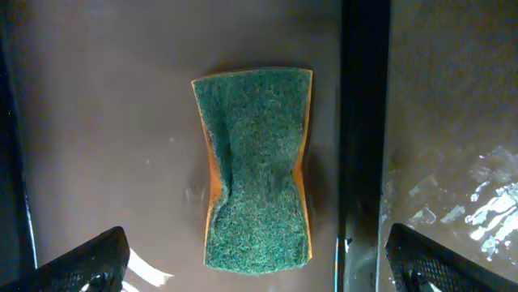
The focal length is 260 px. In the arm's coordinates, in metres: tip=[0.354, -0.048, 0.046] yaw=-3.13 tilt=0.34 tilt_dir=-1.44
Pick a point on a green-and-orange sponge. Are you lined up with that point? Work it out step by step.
Green-and-orange sponge: pixel (259, 171)
Going straight down, the gripper lands at: (260, 211)
Gap right in the picture ≈ -0.001 m
Gap up in the picture ≈ 0.018 m
Picture right, in the arm's axes = (cos(yaw), sin(yaw)) = (cos(-3.13), sin(-3.13)) = (-1.000, -0.012)
Picture up, in the arm's axes = (-sin(yaw), cos(yaw)) = (0.012, -1.000)
Move = gap right × picture right + gap up × picture up = -0.001 × (-1.000, -0.012) + 0.018 × (0.012, -1.000) = (0.001, -0.018) m
Goal = tip + move = (0.354, -0.048) + (0.001, -0.018) = (0.355, -0.066) m
Distance to move = √(0.001² + (-0.018)²) = 0.018 m
Lined up (within 0.02 m)? 0.018 < 0.02, so yes
